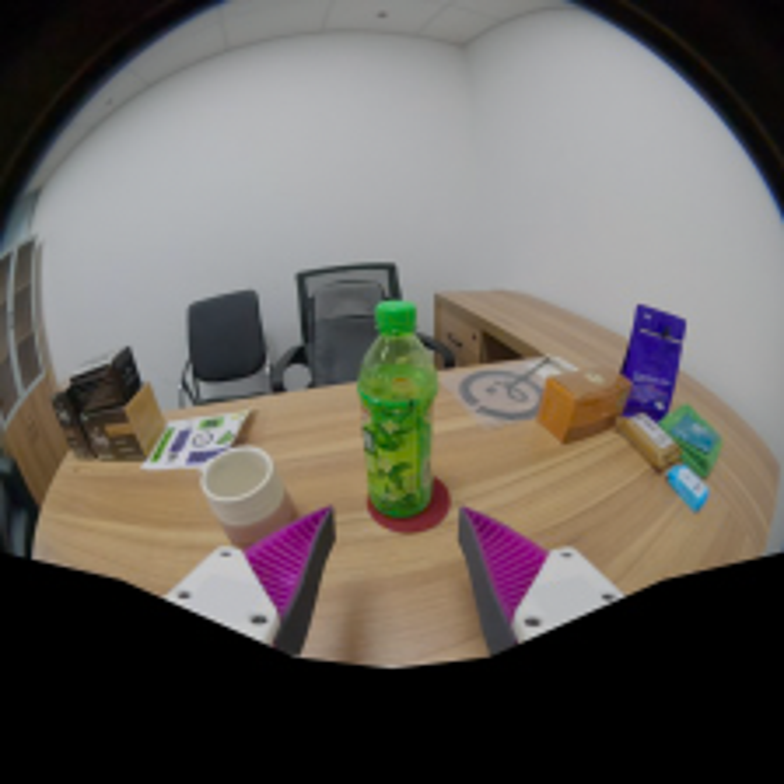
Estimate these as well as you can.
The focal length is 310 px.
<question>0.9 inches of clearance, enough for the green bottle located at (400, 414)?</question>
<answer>no</answer>
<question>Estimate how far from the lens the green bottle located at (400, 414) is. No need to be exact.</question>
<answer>22 centimetres</answer>
